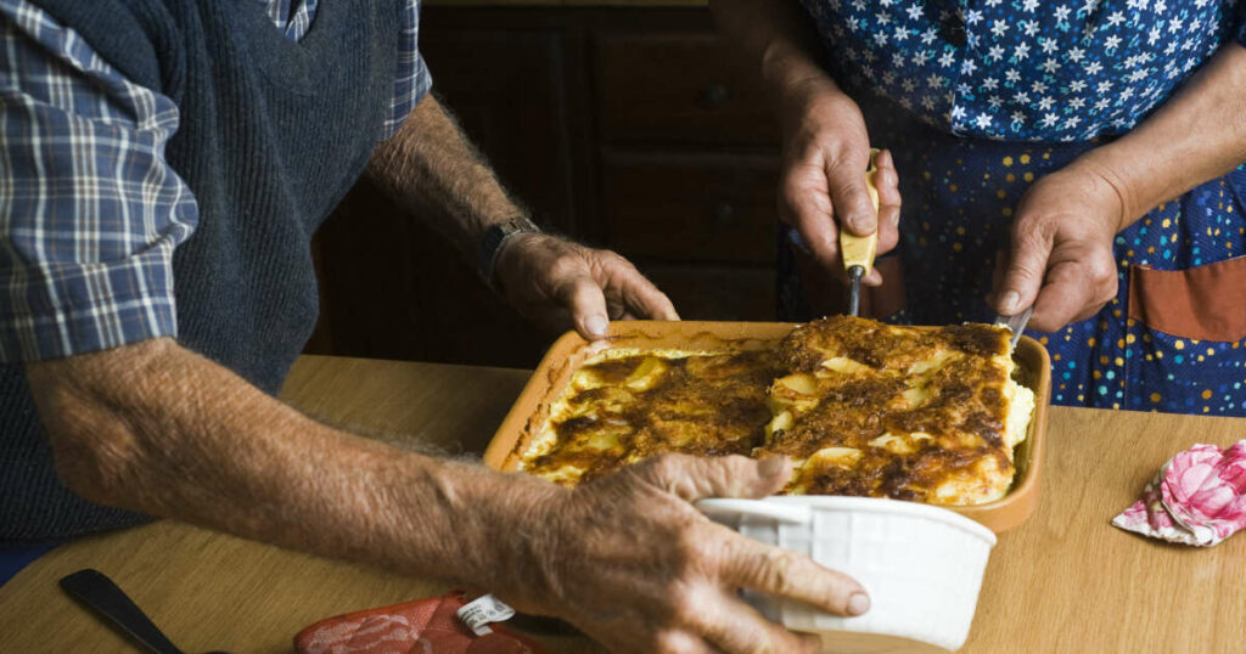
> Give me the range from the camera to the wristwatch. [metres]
1.50
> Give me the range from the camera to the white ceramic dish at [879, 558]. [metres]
0.97
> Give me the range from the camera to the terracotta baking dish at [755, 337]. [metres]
1.34
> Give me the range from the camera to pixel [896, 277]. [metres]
1.54
